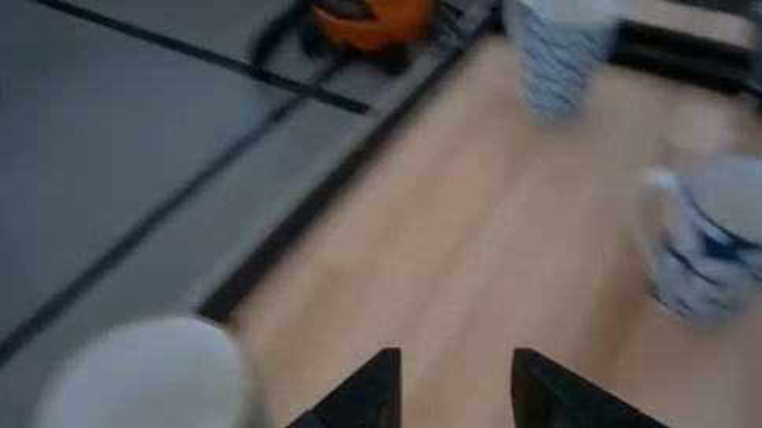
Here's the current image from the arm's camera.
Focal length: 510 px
### After a horizontal flip (left swapped with right), which half of the image would the white handle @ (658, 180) be in, right or left?
Left

### To place a caption next to the coffee mug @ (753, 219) outside the gap between the coffee mug and the gripper, should it sit to the right or left of the coffee mug?
Right

### Is a left pan the correct fix for the coffee mug being off-centre?
No

### Which sideways error, right or left from the camera's view, does the white handle have when the gripper is the reference?
Right

